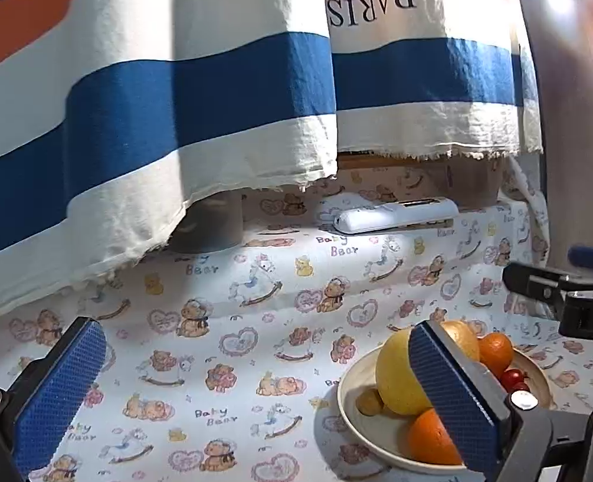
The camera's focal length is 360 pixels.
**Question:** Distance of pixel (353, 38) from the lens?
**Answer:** 35.6 cm

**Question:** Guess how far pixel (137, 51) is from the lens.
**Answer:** 18.1 cm

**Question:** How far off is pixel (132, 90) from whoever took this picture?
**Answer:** 18.1 cm

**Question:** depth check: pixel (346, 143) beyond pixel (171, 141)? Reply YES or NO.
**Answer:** YES

